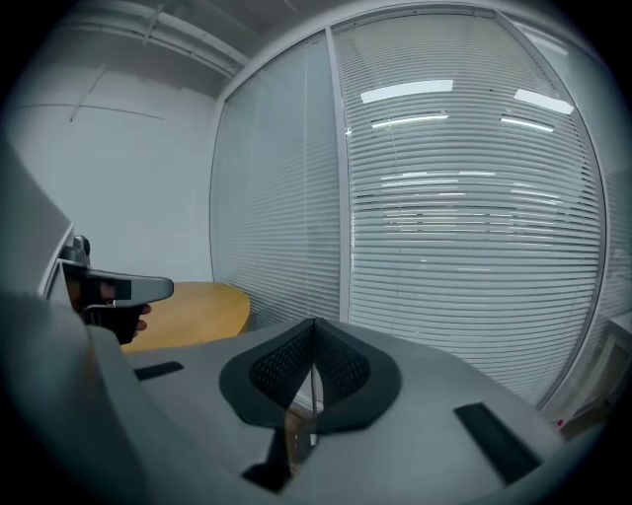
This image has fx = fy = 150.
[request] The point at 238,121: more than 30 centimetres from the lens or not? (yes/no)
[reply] yes
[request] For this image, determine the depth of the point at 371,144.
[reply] 40.4 centimetres
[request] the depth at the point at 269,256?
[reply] 69.8 centimetres
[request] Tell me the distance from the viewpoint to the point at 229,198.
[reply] 84.6 centimetres
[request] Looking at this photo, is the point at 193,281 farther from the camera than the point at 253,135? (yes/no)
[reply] yes
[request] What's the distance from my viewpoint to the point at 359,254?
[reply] 46.6 centimetres
